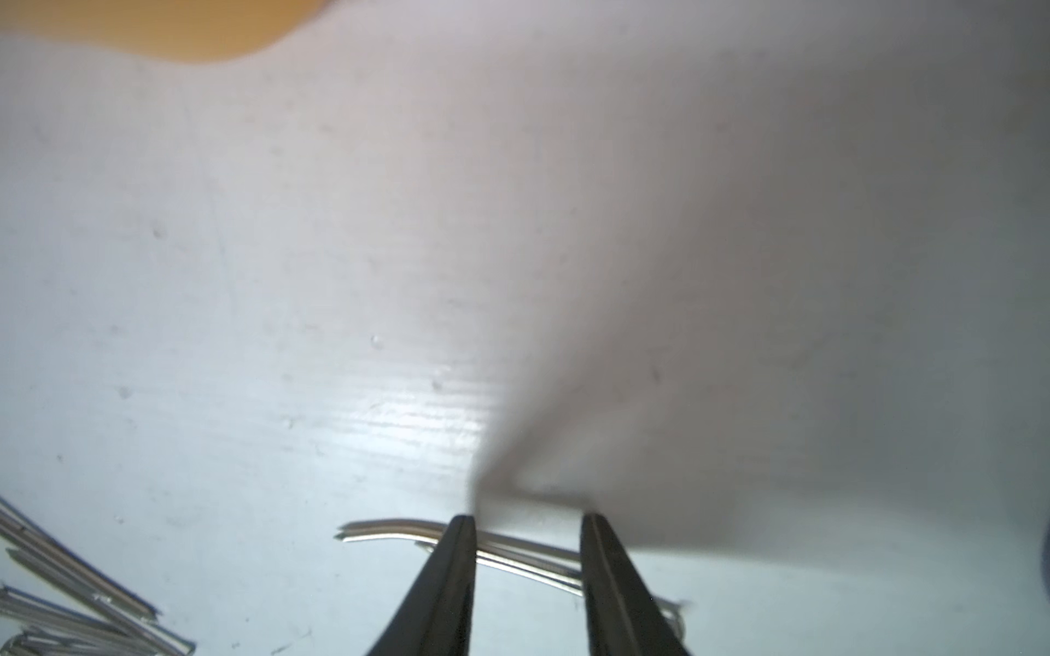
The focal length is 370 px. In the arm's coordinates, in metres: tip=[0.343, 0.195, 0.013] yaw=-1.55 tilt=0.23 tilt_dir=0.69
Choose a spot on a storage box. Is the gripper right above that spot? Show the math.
Storage box: at (170, 28)
Going straight down, the gripper lands at: (530, 519)
Offset right in the picture ≈ -0.074 m
Offset up in the picture ≈ 0.109 m
Picture right, in the arm's axes = (cos(yaw), sin(yaw)) = (cos(-1.55), sin(-1.55)) = (0.021, -1.000)
Picture up, in the arm's axes = (-sin(yaw), cos(yaw)) = (1.000, 0.021)
Move = offset right × picture right + offset up × picture up = -0.074 × (0.021, -1.000) + 0.109 × (1.000, 0.021) = (0.107, 0.076) m
Goal = tip + move = (0.343, 0.195) + (0.107, 0.076) = (0.450, 0.271) m
Length of the move = √(0.107² + 0.076²) = 0.131 m
Lined up (within 0.02 m)? 0.131 ≥ 0.02, so no
